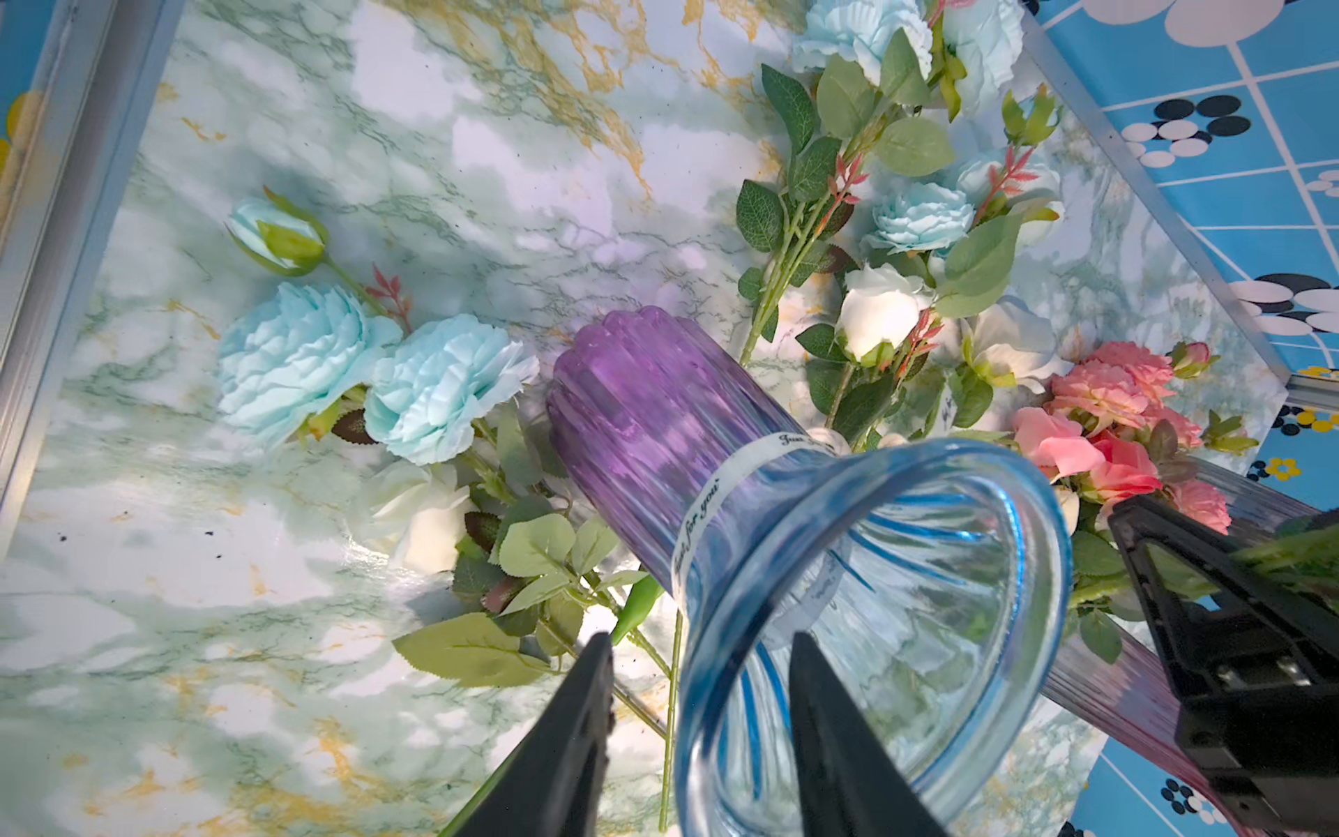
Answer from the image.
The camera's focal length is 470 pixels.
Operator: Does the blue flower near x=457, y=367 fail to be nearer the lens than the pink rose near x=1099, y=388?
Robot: No
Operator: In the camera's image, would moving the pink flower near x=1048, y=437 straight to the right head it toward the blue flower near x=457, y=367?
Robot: No
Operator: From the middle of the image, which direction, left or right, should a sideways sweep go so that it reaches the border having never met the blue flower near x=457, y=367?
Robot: Right
